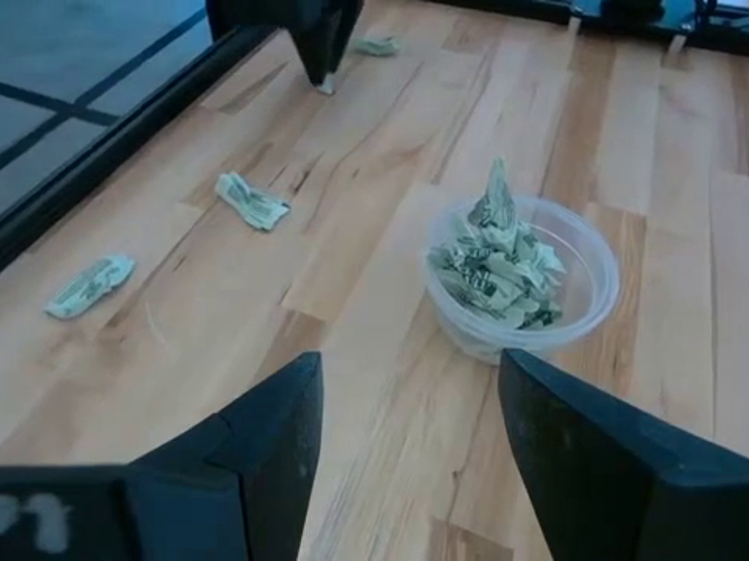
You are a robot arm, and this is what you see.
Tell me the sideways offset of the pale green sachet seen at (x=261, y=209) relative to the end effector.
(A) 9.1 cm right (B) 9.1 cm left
B
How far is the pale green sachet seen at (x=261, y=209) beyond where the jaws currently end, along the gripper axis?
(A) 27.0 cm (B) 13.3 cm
A
